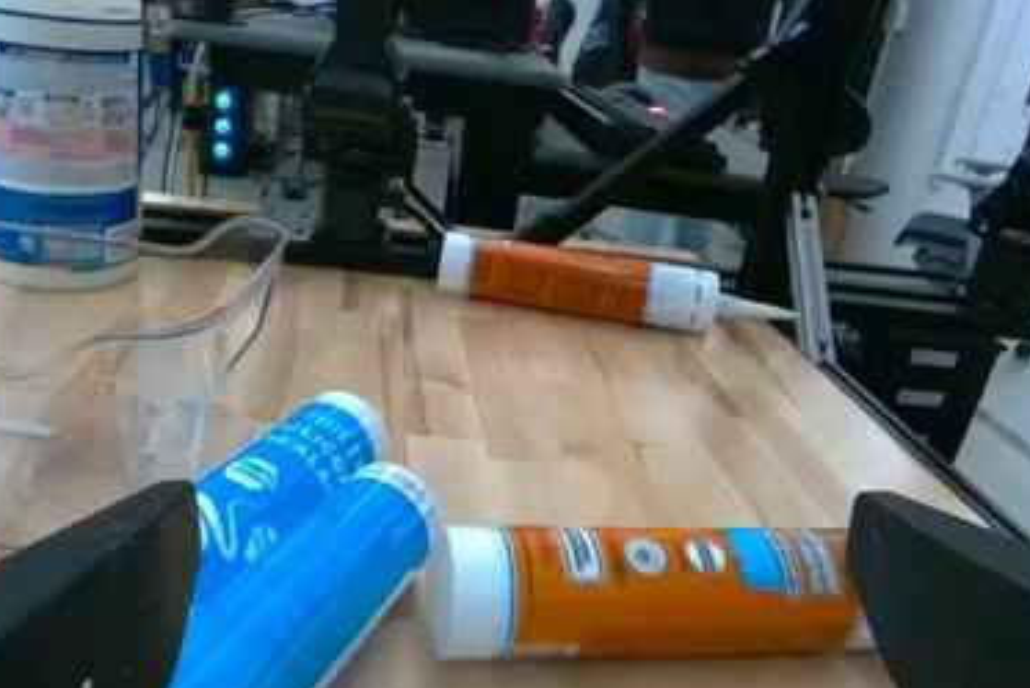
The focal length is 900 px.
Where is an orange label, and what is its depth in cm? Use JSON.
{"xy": [628, 592], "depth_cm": 31.9}
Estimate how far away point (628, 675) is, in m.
0.33
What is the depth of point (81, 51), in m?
0.54
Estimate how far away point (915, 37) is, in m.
3.67
